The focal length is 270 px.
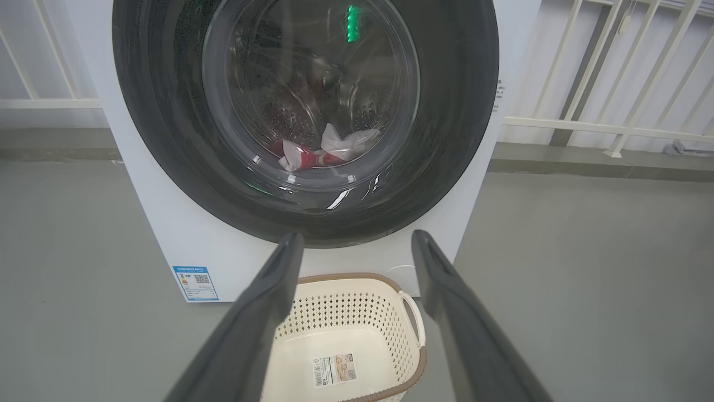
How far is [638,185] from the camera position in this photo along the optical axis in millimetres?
1144

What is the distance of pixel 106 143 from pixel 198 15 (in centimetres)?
99.8

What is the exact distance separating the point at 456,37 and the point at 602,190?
1217mm

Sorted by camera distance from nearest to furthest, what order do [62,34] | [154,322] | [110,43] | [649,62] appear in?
[110,43], [154,322], [62,34], [649,62]

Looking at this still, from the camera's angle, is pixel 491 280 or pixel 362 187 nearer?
pixel 362 187

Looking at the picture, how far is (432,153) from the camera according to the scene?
39.4 cm

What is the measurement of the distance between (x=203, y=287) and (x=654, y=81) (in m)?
1.808

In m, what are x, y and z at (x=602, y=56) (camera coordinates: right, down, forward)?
(1.063, -0.602, 1.110)

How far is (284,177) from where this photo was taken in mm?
473

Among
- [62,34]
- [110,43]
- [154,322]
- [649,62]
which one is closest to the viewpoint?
[110,43]

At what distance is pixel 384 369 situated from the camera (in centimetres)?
52.6

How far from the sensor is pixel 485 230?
0.889 m

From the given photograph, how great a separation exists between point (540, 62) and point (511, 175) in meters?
0.524

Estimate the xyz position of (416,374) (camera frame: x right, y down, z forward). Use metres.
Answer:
(0.091, 0.260, 0.398)

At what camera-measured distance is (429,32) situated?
322 millimetres

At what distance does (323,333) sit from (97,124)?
3.823ft

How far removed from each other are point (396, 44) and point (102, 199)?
110.2cm

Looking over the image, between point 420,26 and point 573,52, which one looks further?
point 573,52

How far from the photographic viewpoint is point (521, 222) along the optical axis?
929 mm

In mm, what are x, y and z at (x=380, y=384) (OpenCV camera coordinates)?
(48, 346, 502)

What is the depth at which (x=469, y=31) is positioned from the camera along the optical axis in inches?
12.28

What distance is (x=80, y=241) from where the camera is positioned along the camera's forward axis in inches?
30.69
